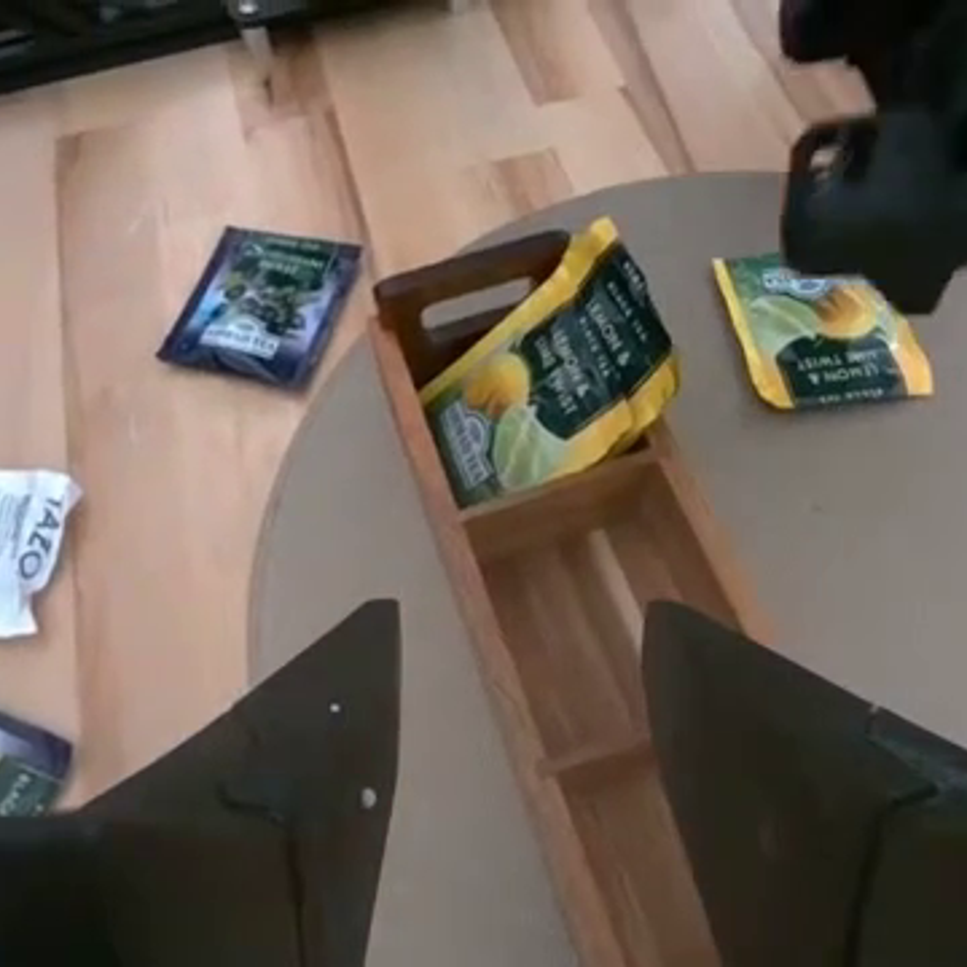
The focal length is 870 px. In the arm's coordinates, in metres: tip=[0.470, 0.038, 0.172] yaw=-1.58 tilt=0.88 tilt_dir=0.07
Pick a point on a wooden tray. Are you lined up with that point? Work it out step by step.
Wooden tray: pixel (568, 551)
Spot straight below the gripper: (539, 811)
Offset right in the picture ≈ 0.013 m
Offset up in the picture ≈ 0.090 m
Picture right, in the arm's axes = (cos(yaw), sin(yaw)) = (cos(-1.58), sin(-1.58)) = (-0.009, -1.000)
Picture up, in the arm's axes = (-sin(yaw), cos(yaw)) = (1.000, -0.009)
Move = offset right * picture right + offset up * picture up = 0.013 * (-0.009, -1.000) + 0.090 * (1.000, -0.009) = (0.090, -0.014) m
Target = tip + move = (0.470, 0.038) + (0.090, -0.014) = (0.560, 0.024) m
Distance to move = sqrt(0.090^2 + (-0.014)^2) = 0.091 m
Lined up (within 0.02 m)? 0.091 >= 0.02, so no
